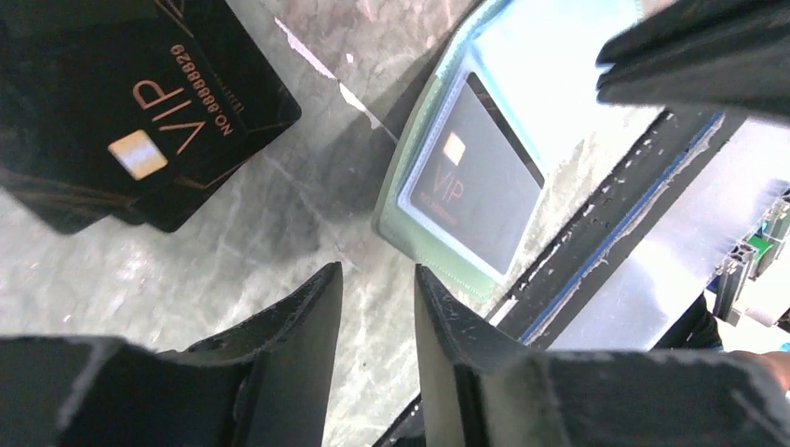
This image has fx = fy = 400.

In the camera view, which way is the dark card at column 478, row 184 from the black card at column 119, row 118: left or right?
Right.
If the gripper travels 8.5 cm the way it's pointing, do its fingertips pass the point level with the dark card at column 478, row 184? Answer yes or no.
Yes.
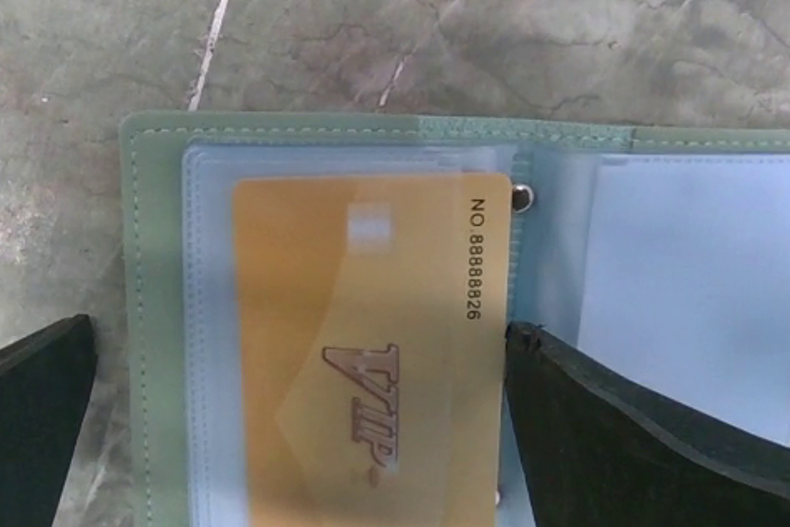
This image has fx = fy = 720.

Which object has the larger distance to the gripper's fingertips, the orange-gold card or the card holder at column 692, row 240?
The card holder.
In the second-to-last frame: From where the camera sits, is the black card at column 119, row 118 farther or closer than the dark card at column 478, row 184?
Closer.
